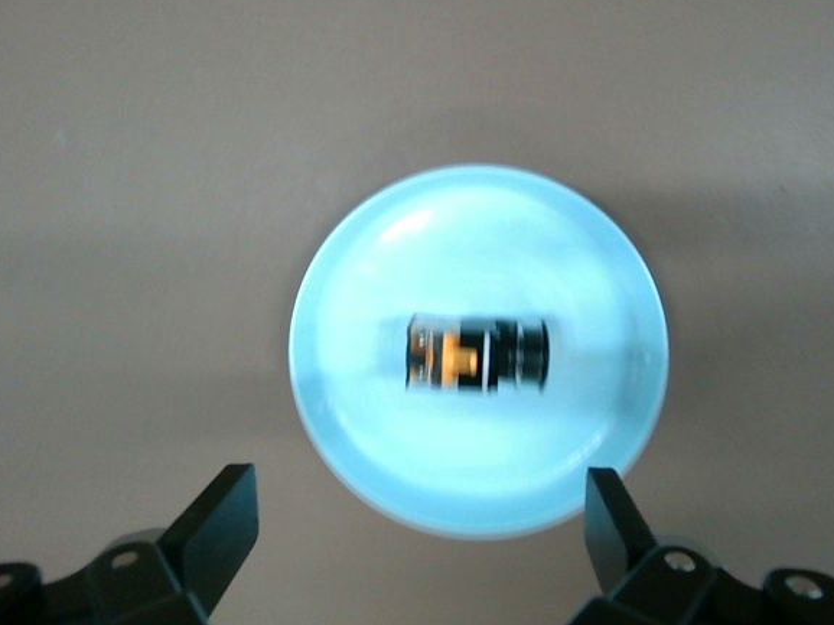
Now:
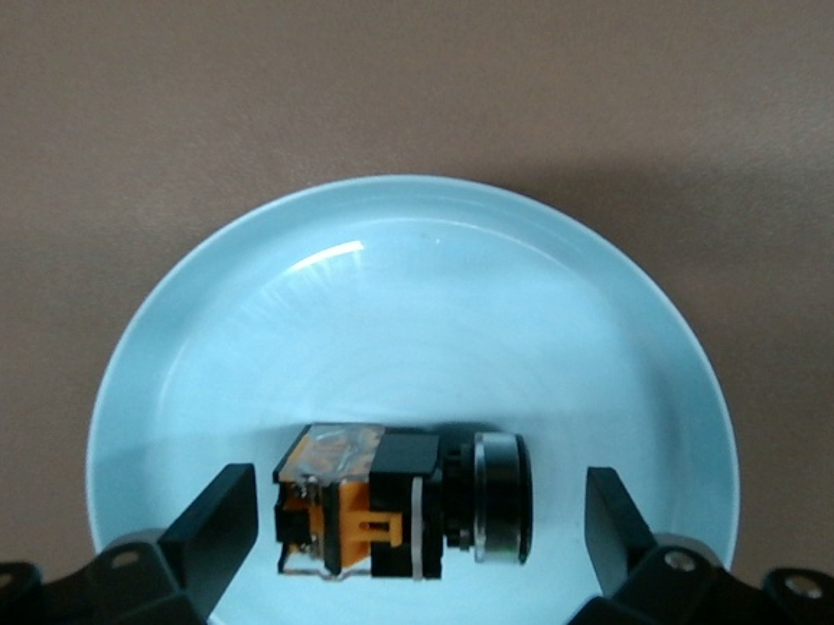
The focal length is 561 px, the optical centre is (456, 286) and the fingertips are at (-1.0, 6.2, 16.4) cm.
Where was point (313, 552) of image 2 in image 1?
[425, 374]
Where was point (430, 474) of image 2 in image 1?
[494, 333]
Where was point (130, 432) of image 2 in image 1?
[311, 315]
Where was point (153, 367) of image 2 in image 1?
[323, 282]
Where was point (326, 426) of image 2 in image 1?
[426, 314]
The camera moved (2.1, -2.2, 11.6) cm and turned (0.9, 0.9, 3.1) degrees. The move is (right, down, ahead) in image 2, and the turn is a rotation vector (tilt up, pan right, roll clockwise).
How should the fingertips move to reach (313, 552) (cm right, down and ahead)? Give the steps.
In image 1: (425, 374)
Lens distortion: small
Corrected for the turn = (425, 374) rotated by (-0.9, -0.9, -3.1) degrees = (421, 385)
Parallax in y = 385 - 552 = -167 px
Pixels from centre = 385 - 286 = 99 px
Depth = (focal length × move down - pixels from centre × move ahead) / parallax = (561 × (-2.2) - 99 × 11.6) / (-167) = (-1234.2 - 1148.4) / (-167) = -2382.6 / (-167) = 14.3 cm
Right of the camera = (x - centre x) × depth / focal length = (313 - 456) × 14.3 / 561 = -3.6 cm
Down from the camera = (y - centre y) × depth / focal length = (552 - 286) × 14.3 / 561 = 6.8 cm
From the fingertips = (right, down, depth) - fingertips = (-3.6, 6.8, 14.3) - (-1.0, 6.2, 16.4) = (-2.6, 0.6, -2.1) cm
If I closed now, would that point be between the fingertips? maybe
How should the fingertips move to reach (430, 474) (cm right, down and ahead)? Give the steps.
In image 1: (494, 333)
Lens distortion: small
Corrected for the turn = (494, 333) rotated by (-0.9, -0.9, -3.1) degrees = (488, 340)
Parallax in y = 340 - 474 = -134 px
Pixels from centre = 340 - 286 = 54 px
Depth = (focal length × move down - pixels from centre × move ahead) / parallax = (561 × (-2.2) - 54 × 11.6) / (-134) = (-1234.2 - 626.4) / (-134) = -1860.6 / (-134) = 13.9 cm
Right of the camera = (x - centre x) × depth / focal length = (430 - 456) × 13.9 / 561 = -0.6 cm
Down from the camera = (y - centre y) × depth / focal length = (474 - 286) × 13.9 / 561 = 4.7 cm
From the fingertips = (right, down, depth) - fingertips = (-0.6, 4.7, 13.9) - (-1.0, 6.2, 16.4) = (0.4, -1.5, -2.5) cm
If I closed now, would that point be between the fingertips? maybe
